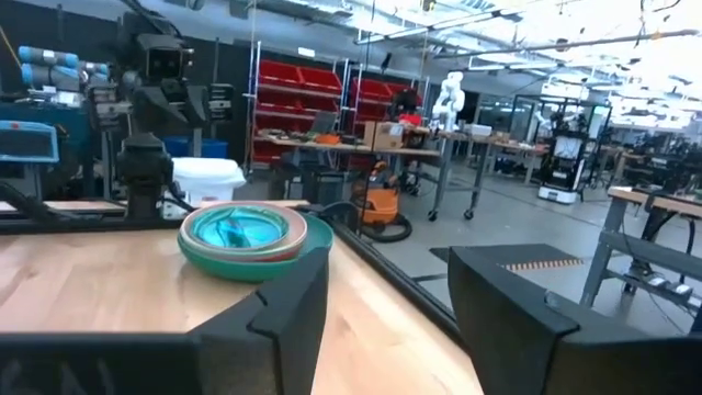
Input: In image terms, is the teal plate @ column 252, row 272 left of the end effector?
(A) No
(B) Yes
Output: (B)
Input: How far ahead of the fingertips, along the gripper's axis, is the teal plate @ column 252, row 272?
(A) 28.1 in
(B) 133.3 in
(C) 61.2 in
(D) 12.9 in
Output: (D)
